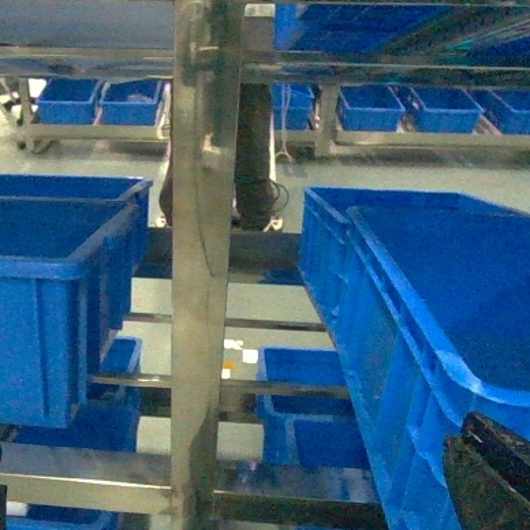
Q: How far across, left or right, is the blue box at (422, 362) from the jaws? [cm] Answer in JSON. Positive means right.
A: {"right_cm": 15.7}
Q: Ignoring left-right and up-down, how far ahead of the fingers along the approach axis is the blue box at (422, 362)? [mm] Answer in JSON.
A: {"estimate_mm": 229}
